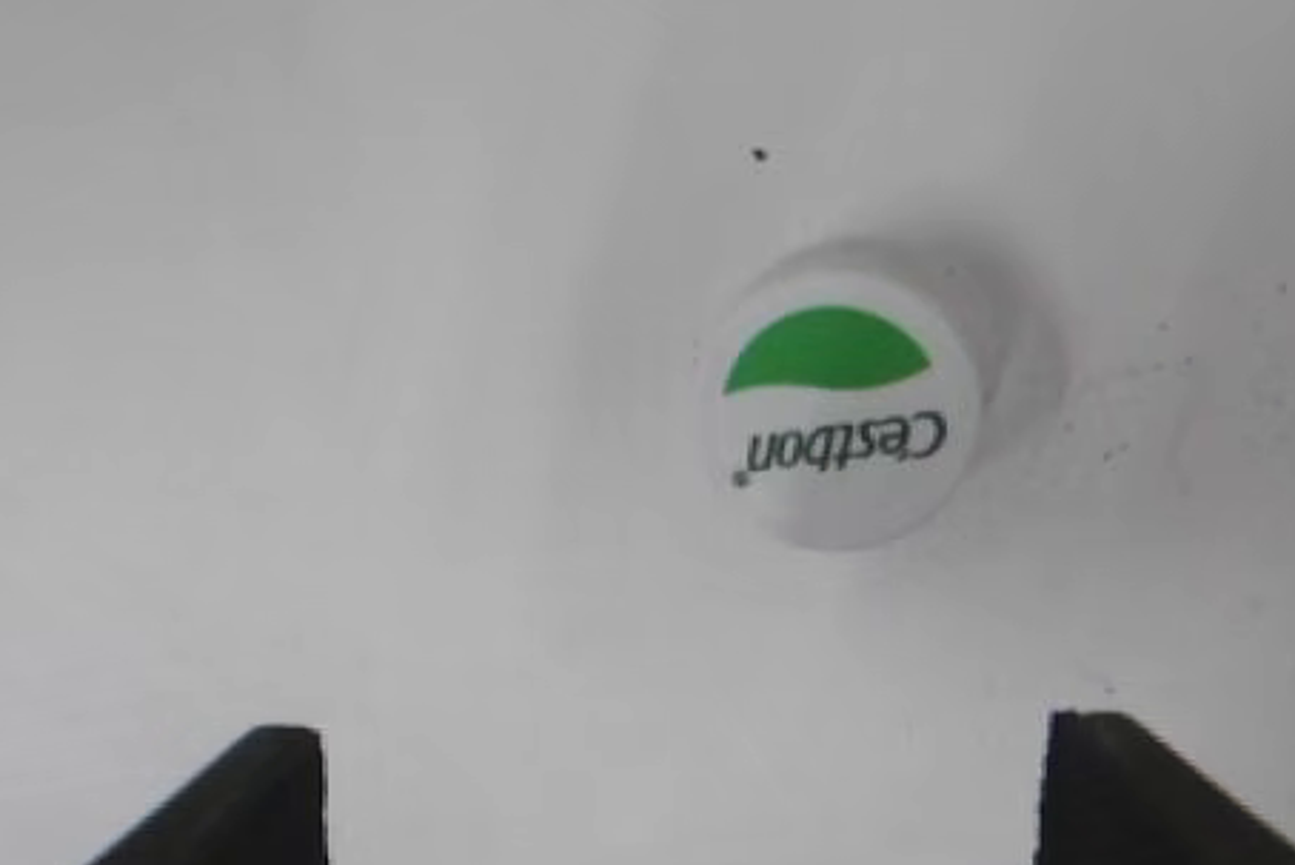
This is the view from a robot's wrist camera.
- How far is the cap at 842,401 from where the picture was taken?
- 0.147 m
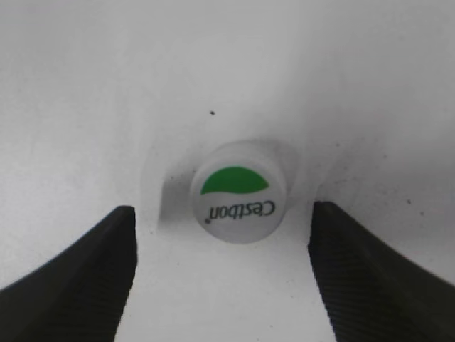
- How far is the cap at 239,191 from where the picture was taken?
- 0.110 m
